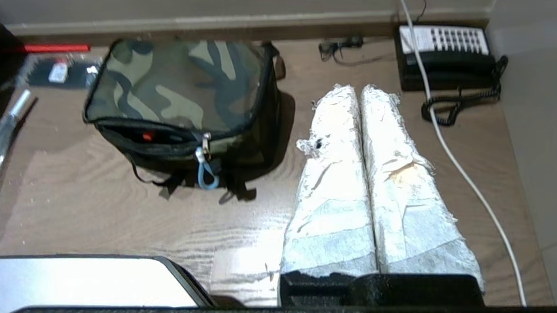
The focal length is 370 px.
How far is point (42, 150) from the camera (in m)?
0.809
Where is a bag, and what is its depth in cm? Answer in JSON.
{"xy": [183, 107], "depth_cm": 64.6}
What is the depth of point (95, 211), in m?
0.737
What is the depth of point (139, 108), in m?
0.639
